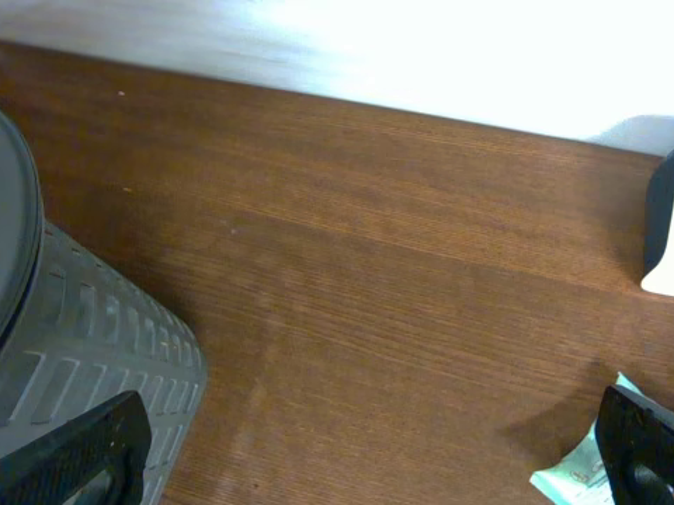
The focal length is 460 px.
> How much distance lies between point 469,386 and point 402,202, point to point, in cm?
about 18.3 cm
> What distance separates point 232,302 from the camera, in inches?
about 17.2 in
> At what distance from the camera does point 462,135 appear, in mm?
about 462 mm
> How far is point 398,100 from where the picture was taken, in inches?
about 18.7 in
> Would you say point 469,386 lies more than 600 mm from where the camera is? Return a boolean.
false
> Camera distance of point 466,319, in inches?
about 15.6 in
